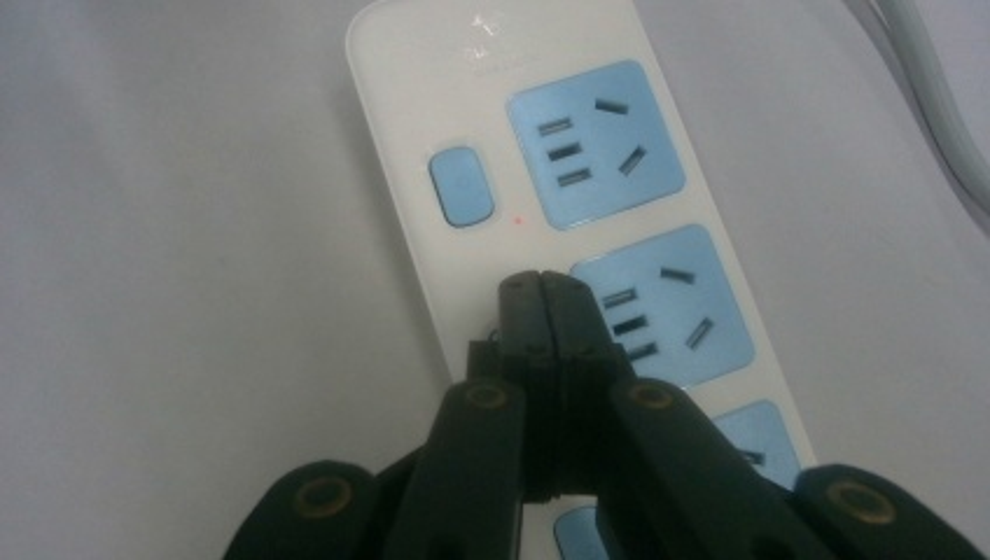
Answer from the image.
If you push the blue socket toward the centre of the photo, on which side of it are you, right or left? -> right
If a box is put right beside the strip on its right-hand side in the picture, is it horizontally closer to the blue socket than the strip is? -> yes
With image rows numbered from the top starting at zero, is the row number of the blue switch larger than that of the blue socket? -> no
